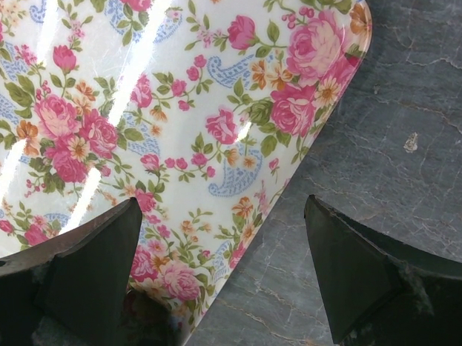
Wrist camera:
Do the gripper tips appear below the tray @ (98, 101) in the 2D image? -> yes
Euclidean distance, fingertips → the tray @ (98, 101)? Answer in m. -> 0.105
